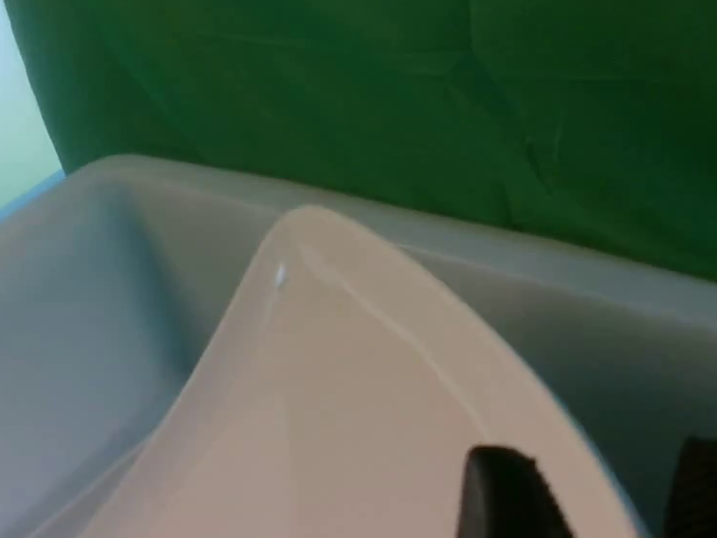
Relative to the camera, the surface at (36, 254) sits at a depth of 440 mm.
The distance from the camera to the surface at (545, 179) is 319 mm.
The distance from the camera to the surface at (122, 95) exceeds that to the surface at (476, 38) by 157 mm.
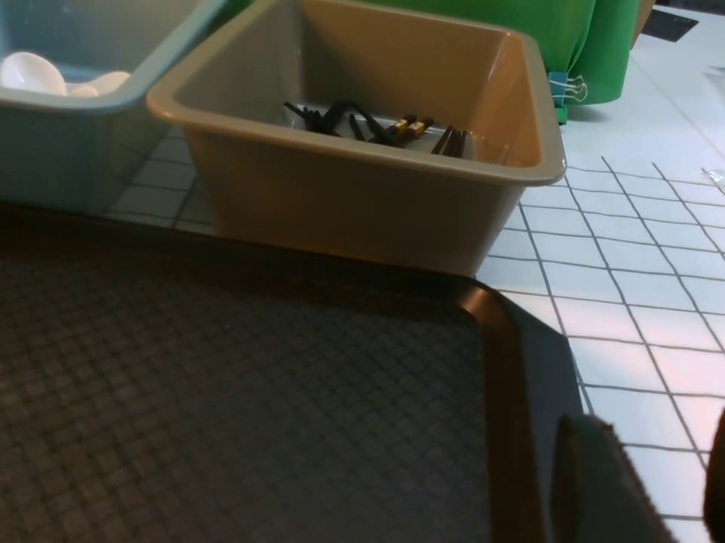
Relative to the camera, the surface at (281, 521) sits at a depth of 263 mm.
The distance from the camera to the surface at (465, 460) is 297 mm.
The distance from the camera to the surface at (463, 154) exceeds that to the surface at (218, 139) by 218 mm.
